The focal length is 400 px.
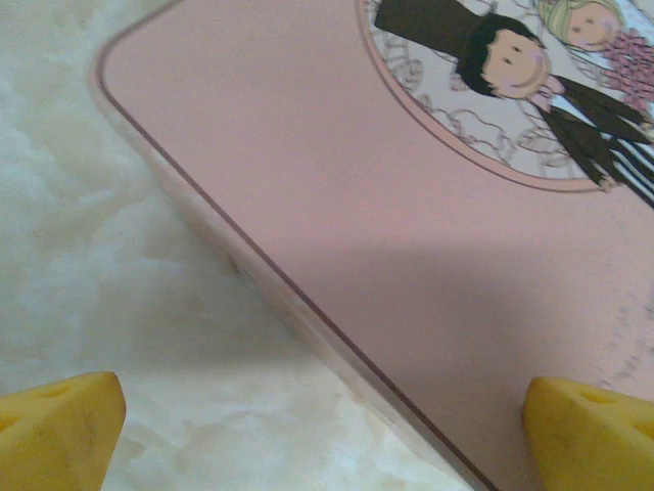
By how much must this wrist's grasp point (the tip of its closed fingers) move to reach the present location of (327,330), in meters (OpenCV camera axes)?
(0.001, -0.015, 0.000)

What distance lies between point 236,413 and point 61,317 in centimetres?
8.4

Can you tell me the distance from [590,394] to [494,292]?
0.03m

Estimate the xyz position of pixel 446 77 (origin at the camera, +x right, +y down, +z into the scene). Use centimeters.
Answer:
(3.7, -5.0, 11.7)

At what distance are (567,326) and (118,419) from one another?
113 millimetres

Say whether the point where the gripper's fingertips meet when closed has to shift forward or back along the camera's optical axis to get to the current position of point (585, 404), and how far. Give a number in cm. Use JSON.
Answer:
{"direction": "back", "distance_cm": 1.8}

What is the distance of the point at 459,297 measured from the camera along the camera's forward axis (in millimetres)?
100

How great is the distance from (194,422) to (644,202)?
17.5 centimetres

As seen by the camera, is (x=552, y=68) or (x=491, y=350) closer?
(x=491, y=350)

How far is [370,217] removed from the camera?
10.2 centimetres

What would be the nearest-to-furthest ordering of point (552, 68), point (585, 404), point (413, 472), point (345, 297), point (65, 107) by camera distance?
point (585, 404), point (345, 297), point (552, 68), point (413, 472), point (65, 107)

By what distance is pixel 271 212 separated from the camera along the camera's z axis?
9.9 cm

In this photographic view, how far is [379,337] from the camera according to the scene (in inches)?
3.74

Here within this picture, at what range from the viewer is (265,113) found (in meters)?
0.11

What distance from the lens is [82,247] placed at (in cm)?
17.5

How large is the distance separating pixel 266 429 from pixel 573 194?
14.1 centimetres

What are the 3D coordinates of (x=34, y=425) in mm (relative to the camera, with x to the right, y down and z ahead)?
(-49, 30, 67)

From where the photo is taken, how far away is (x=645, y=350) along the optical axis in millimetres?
103

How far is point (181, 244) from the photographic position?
0.18 metres

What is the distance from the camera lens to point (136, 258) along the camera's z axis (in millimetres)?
177

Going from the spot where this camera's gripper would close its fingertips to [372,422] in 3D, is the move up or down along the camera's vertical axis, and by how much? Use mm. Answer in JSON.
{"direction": "down", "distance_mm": 40}

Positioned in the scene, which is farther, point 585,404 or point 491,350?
point 491,350

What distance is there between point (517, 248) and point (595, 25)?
85 millimetres

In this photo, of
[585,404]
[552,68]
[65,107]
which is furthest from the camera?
[65,107]

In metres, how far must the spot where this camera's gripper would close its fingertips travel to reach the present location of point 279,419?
0.09

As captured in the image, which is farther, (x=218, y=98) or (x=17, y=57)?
(x=17, y=57)

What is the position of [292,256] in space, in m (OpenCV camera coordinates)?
(-0.007, 0.002, 0.097)
